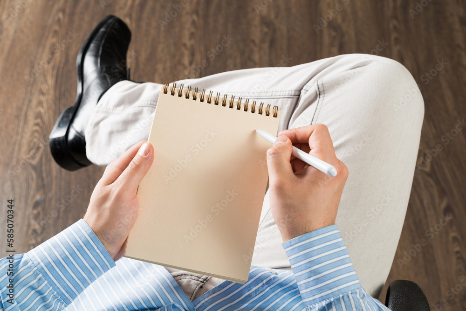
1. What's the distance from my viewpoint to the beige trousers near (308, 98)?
655mm.
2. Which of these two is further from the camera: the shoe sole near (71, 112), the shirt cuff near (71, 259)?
The shoe sole.
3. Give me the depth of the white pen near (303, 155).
476mm.
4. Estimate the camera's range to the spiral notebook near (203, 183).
522mm.
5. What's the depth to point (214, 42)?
1055mm.
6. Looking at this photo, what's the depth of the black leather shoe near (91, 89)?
861mm.
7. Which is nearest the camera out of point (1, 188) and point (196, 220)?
Point (196, 220).
